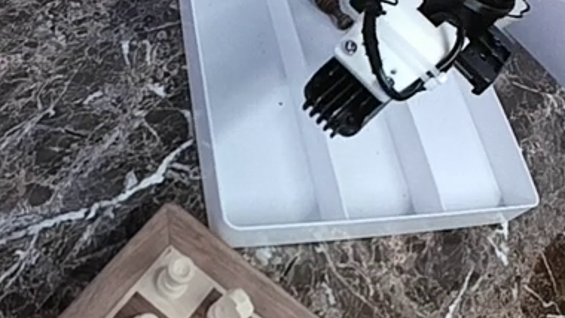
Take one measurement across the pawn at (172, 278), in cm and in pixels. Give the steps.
Physical size ≈ 2.3 cm
Edges: (164, 295), (184, 257)
Size in pixels = √((184 − 164)² + (295 − 257)²) = 43 px
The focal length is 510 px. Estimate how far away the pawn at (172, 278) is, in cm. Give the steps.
Distance = focal length × physical size ÷ size in pixels = 510 × 2.3 ÷ 43 = 27.3 cm
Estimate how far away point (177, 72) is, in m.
0.369
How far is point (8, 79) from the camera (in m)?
0.327
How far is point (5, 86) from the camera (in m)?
0.324
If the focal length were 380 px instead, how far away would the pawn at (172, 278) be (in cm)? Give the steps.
Distance = focal length × physical size ÷ size in pixels = 380 × 2.3 ÷ 43 = 20.3 cm
